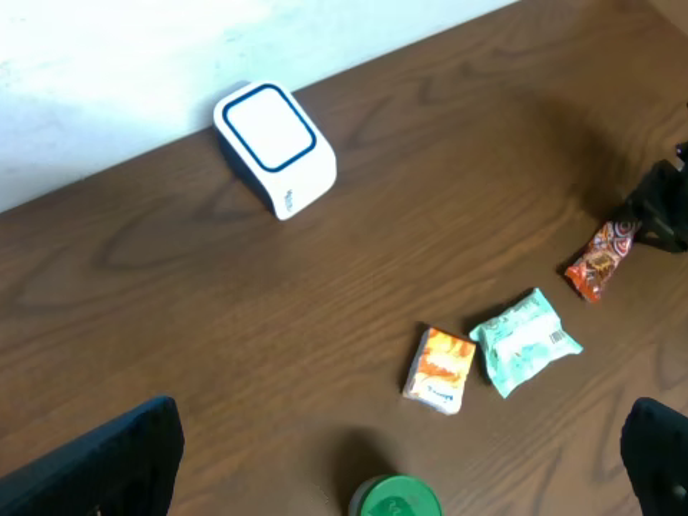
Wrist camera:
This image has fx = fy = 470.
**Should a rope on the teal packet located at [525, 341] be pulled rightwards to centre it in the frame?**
no

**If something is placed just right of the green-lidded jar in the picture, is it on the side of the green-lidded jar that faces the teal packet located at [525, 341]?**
yes

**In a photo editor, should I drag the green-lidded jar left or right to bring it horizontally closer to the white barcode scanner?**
left

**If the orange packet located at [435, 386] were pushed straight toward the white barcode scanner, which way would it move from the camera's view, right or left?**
left

